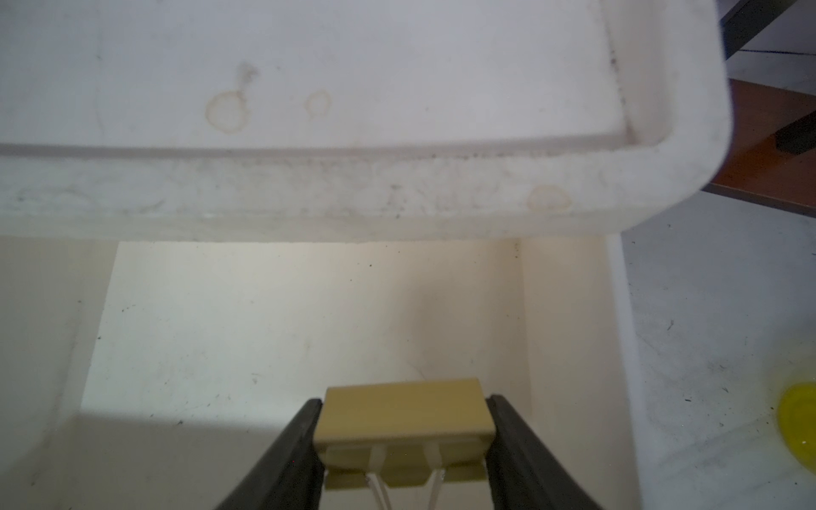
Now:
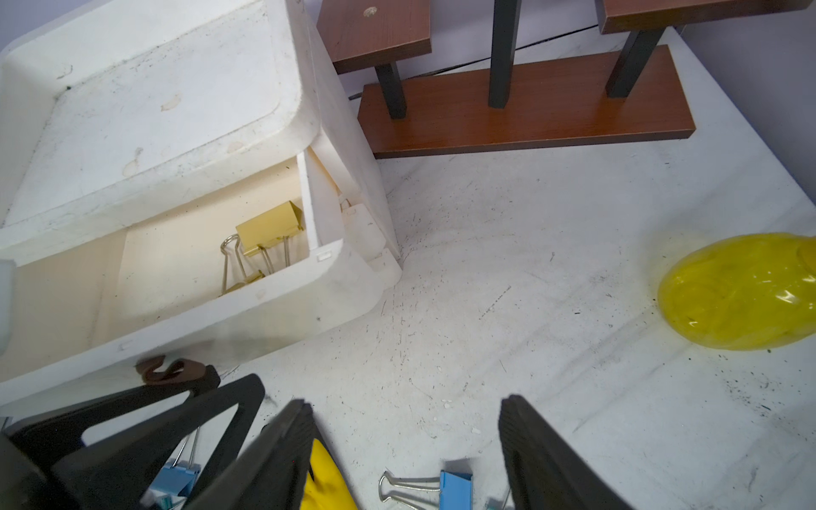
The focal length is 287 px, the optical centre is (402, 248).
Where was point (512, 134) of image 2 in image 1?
hidden
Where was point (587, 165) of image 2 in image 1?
[726, 226]
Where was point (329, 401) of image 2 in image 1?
hidden
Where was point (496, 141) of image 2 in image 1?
hidden
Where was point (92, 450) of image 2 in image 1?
moved
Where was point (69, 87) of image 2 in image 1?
out of view
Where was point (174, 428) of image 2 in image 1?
moved
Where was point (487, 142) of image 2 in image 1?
hidden
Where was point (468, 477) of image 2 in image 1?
out of view
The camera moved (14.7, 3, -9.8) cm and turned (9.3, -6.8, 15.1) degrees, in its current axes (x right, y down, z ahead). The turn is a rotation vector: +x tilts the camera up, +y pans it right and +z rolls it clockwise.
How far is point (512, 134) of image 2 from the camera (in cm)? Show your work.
In image 1: hidden, so can't triangulate
Depth ≈ 41.7 cm
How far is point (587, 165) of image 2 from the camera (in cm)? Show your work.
In image 1: (726, 226)
Lens distortion: small
Without the rotation = (726, 226) rotated by (-9.3, 6.8, -15.1) degrees = (791, 173)
Parallax in x = 791 - 587 = 204 px
Pixels from centre = 791 - 402 = 389 px
Depth = (focal length · move right - pixels from centre · move ahead) / parallax = (287 · 14.7 - 389 · (-9.8)) / 204 = (4218.9 - (-3812.2)) / 204 = 8031.1 / 204 = 39.4 cm
